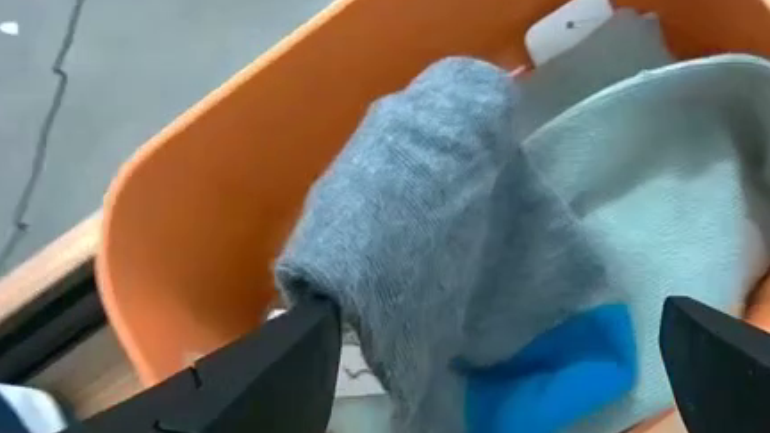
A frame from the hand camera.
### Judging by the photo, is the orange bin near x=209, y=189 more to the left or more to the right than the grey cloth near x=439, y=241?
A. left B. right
A

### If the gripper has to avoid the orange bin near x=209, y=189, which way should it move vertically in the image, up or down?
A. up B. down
B

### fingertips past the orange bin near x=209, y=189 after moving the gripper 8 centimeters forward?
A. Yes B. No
A

